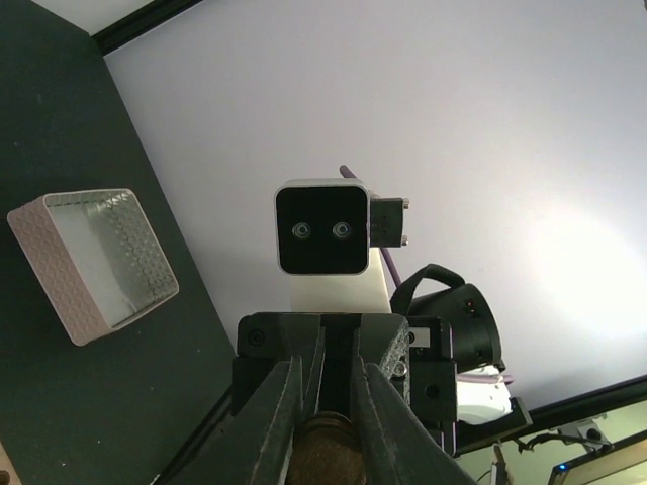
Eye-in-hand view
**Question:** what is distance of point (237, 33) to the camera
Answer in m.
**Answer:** The distance from the camera to point (237, 33) is 0.778 m.

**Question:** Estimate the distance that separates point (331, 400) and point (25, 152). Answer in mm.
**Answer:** As the crow flies, point (331, 400) to point (25, 152) is 529 mm.

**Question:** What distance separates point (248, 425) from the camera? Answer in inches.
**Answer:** Relative to the camera, point (248, 425) sits at a depth of 2.4 in.

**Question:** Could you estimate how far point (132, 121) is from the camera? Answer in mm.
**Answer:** Seen from the camera, point (132, 121) lies at a depth of 825 mm.

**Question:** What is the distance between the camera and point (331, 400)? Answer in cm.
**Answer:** The depth of point (331, 400) is 17.1 cm.

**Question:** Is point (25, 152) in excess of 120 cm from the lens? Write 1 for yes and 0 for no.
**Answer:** 0

